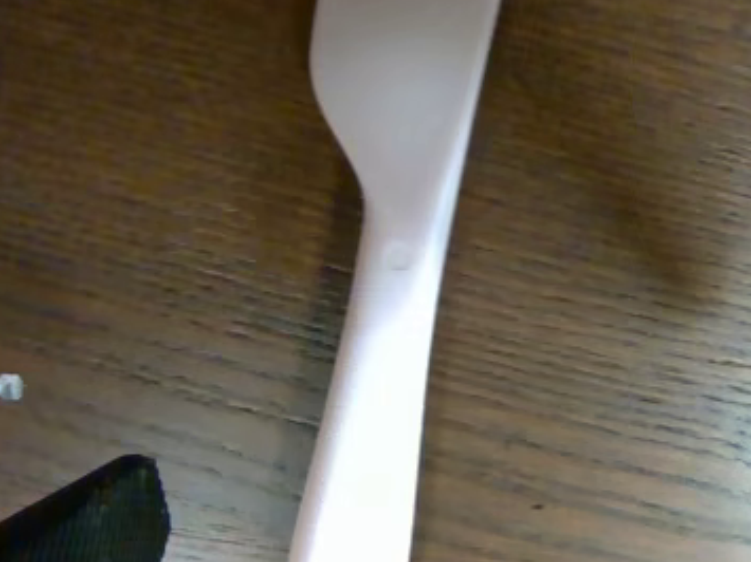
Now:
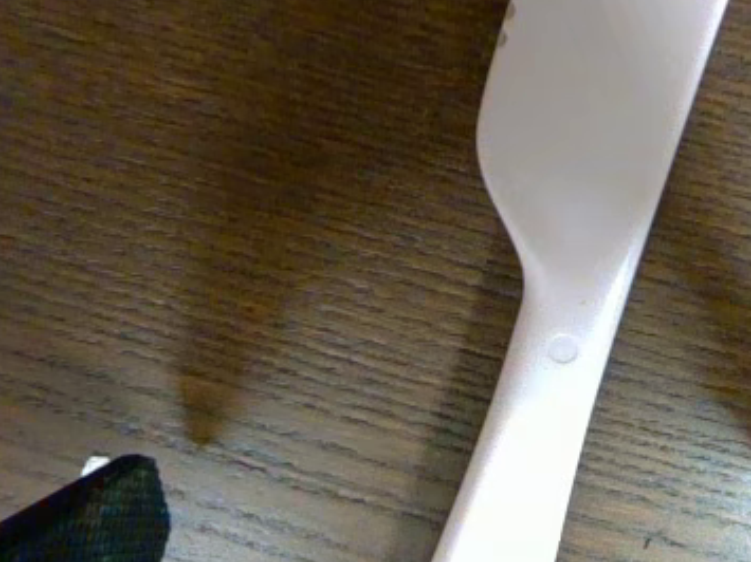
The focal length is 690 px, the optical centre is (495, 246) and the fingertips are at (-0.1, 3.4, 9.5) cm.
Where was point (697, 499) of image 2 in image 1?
[548, 403]
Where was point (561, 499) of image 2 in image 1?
[415, 418]
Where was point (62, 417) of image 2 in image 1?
out of view
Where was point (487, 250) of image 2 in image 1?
[337, 175]
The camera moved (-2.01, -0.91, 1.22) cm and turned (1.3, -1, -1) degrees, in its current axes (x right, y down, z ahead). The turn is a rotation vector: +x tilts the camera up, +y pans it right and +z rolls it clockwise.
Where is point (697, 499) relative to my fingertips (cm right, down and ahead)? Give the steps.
In image 1: (548, 403)
Lens distortion: small
Corrected for the turn = (548, 403) rotated by (-1.3, 1, 1) degrees = (558, 421)
Disparity in x = 558 - 697 = -139 px
Pixels from centre = 558 - 495 = 63 px
Depth = (focal length × move right - pixels from centre × move ahead) / disparity = (690 × (-2.01) - 63 × 1.22) / (-139) = (-1386.9 - 76.86) / (-139) = -1463.76 / (-139) = 10.5 cm
Right of the camera = (x - centre x) × depth / focal length = (697 - 495) × 10.5 / 690 = 3.1 cm
Down from the camera = (y - centre y) × depth / focal length = (499 - 246) × 10.5 / 690 = 3.9 cm
Offset = (right, down, depth) - fingertips = (3.1, 3.9, 10.5) - (-0.1, 3.4, 9.5) = (3.2, 0.5, 1.0) cm
Is that point where the fingertips would close? maybe
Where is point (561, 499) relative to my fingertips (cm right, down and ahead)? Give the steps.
In image 1: (415, 418)
Lens distortion: small
Corrected for the turn = (415, 418) rotated by (-1.3, 1, 1) degrees = (424, 433)
Disparity in x = 424 - 561 = -137 px
Pixels from centre = 424 - 495 = -71 px
Depth = (focal length × move right - pixels from centre × move ahead) / disparity = (690 × (-2.01) - (-71) × 1.22) / (-137) = (-1386.9 - (-86.62)) / (-137) = -1300.28 / (-137) = 9.5 cm
Right of the camera = (x - centre x) × depth / focal length = (561 - 495) × 9.5 / 690 = 0.9 cm
Down from the camera = (y - centre y) × depth / focal length = (499 - 246) × 9.5 / 690 = 3.5 cm
Offset = (right, down, depth) - fingertips = (0.9, 3.5, 9.5) - (-0.1, 3.4, 9.5) = (1.0, 0.1, 0.0) cm
Is that point where the fingertips would close? yes
